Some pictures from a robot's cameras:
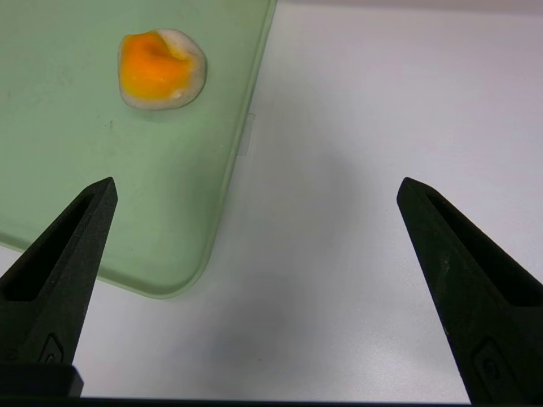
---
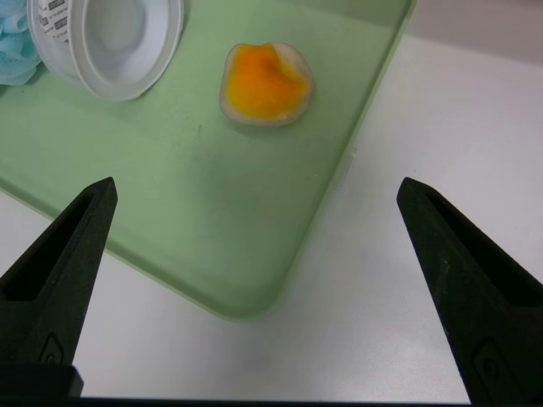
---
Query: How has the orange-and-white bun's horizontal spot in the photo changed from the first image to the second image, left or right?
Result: right
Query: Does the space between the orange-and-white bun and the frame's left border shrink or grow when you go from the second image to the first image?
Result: shrink
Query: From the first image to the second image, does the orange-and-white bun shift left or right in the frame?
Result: right
